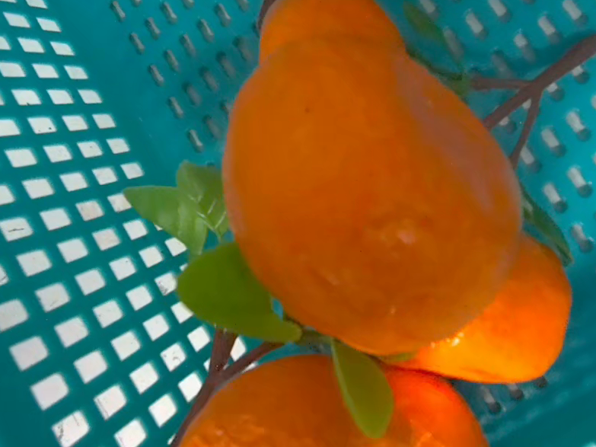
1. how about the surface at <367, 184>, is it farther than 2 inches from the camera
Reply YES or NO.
YES
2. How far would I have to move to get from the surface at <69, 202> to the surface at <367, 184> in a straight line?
My estimate is 4.4 inches.
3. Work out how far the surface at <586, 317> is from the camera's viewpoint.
Maybe 7.1 inches.
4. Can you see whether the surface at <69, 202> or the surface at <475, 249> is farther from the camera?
That's the surface at <69, 202>.
